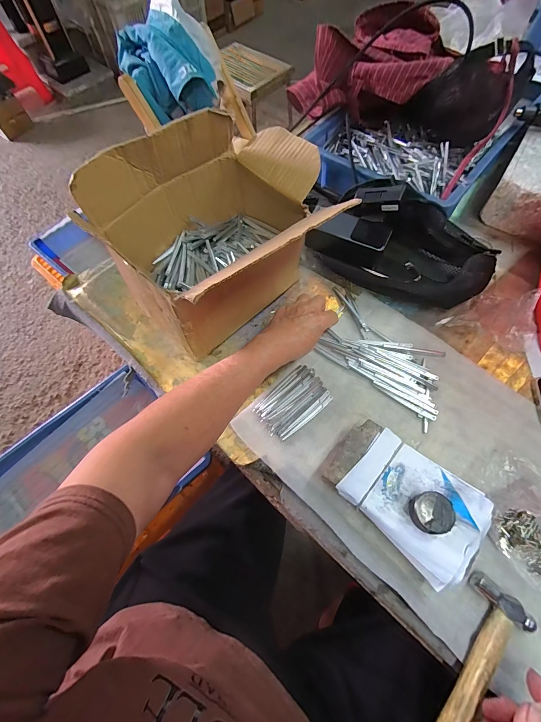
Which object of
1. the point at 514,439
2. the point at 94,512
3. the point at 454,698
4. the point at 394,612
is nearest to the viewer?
the point at 94,512

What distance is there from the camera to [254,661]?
33.4 cm

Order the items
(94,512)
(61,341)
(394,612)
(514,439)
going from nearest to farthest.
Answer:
(94,512) < (394,612) < (514,439) < (61,341)

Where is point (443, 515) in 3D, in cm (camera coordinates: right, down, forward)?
(17.2, 15.3, 32.4)

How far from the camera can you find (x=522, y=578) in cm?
33.7

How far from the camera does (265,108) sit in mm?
1491

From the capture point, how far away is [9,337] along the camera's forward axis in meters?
1.098

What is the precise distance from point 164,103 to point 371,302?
2.607 feet

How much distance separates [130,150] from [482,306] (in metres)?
0.509

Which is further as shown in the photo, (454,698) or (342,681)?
(342,681)

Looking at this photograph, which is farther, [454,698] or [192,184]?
[192,184]

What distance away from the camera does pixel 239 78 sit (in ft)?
3.971

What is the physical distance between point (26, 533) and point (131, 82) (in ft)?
3.252

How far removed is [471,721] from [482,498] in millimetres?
184

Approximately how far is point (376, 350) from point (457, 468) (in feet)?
0.585

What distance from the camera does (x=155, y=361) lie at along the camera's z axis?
47.3 cm

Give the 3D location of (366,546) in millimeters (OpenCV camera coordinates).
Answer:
(106, 205, 360)

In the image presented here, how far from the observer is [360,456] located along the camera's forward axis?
37.0 centimetres

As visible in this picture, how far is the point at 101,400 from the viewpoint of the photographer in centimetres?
67.6

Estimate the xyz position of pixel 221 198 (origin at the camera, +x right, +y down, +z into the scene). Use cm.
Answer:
(-7.3, -24.1, 48.3)

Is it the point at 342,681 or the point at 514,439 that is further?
the point at 514,439

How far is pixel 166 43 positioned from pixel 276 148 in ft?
2.112

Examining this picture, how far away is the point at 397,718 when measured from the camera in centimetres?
34.7
